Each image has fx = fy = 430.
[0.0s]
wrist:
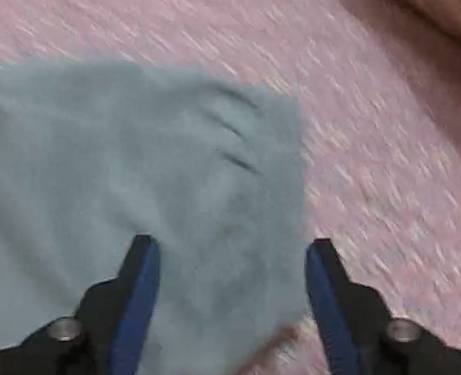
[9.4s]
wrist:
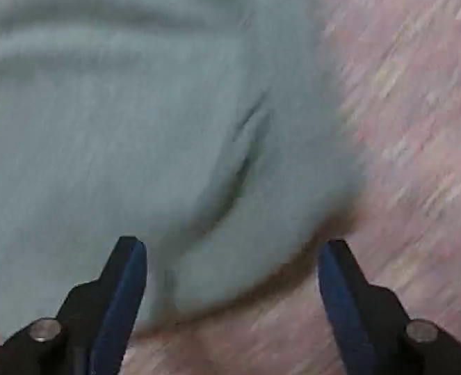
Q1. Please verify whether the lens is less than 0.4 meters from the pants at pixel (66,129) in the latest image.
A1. Yes

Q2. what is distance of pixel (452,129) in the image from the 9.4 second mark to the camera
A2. Depth: 0.136 meters.

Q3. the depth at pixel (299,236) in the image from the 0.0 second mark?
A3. Estimated at 0.210 meters.

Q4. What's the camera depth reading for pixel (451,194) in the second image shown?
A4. Depth: 0.132 meters.

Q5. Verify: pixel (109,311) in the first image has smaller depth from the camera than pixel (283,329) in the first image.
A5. Yes

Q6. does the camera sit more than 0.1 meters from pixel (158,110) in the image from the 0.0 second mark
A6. Yes

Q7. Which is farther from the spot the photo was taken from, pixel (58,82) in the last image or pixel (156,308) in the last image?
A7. Probably pixel (58,82) in the last image.

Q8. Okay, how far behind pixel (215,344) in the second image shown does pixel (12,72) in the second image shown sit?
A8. Around 0.044 meters, I think.

